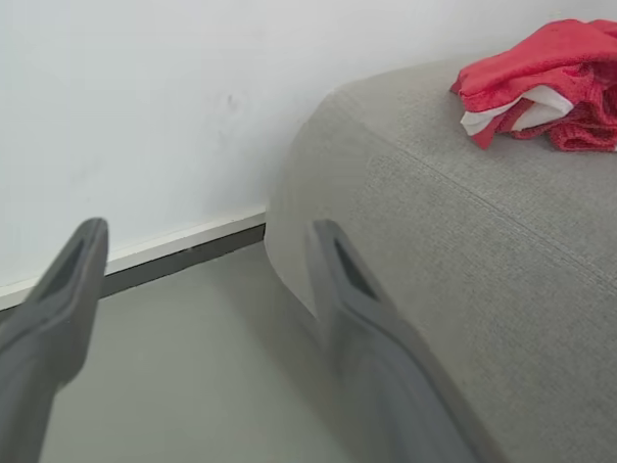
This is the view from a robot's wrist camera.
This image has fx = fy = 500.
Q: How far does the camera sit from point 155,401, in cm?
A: 54.6 centimeters.
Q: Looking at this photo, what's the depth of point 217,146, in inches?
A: 24.4 inches.
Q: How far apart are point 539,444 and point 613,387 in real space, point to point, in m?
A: 0.071 meters.
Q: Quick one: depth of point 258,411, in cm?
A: 57.3 centimeters.
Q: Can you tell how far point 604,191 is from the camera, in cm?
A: 41.3 centimeters.
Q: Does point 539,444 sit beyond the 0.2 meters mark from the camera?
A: Yes.
